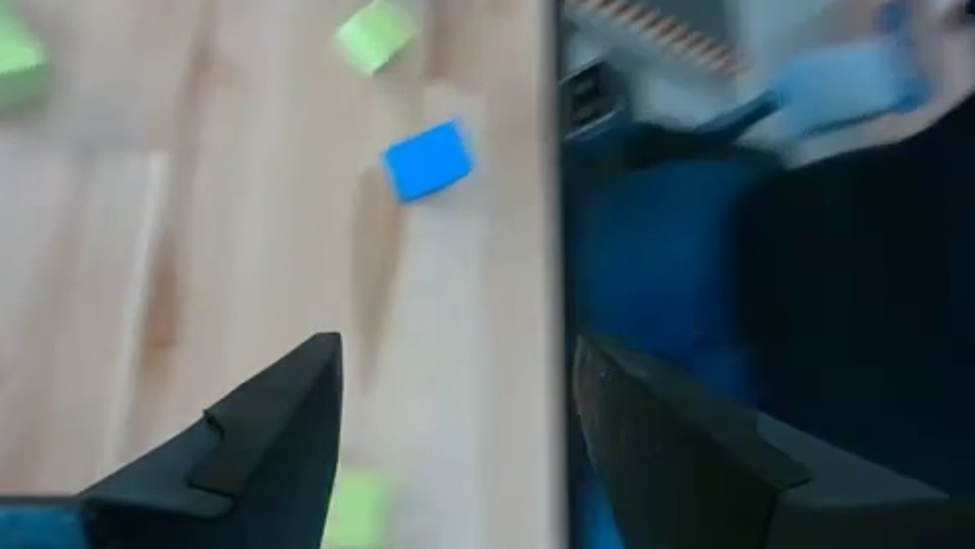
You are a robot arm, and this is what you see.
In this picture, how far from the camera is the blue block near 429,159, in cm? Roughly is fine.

34 centimetres, roughly.

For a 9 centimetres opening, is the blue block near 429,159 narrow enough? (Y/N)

Y

